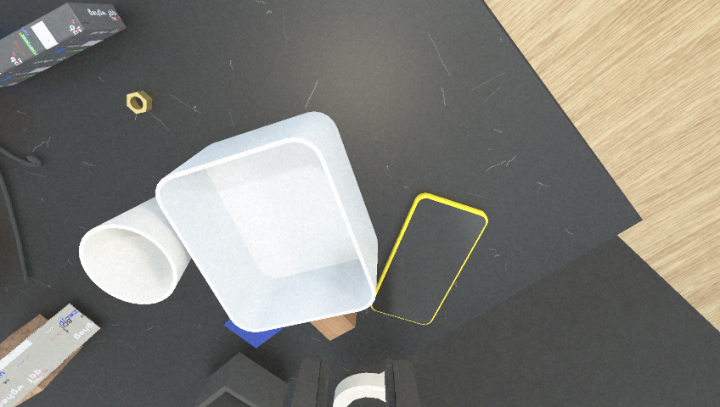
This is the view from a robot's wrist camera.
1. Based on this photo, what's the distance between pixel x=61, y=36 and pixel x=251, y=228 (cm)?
19.9 cm.
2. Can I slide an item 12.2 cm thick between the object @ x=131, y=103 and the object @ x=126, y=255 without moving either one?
No.
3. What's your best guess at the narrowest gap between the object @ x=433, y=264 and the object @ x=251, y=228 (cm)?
1.4 cm.
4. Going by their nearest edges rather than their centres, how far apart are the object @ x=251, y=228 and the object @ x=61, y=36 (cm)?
10.4 cm.
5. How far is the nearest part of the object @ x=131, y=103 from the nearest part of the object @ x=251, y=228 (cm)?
5.2 cm.
